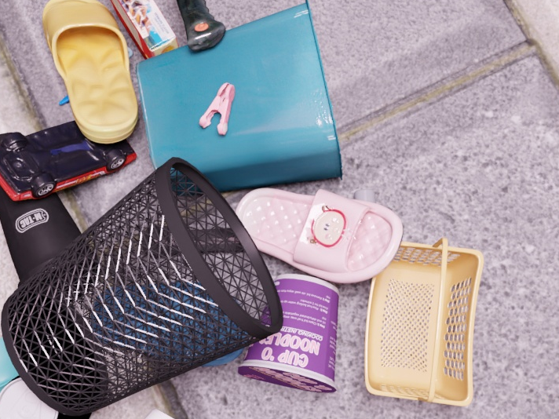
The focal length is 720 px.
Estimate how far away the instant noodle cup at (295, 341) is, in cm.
89.3
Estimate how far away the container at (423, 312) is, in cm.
85.4
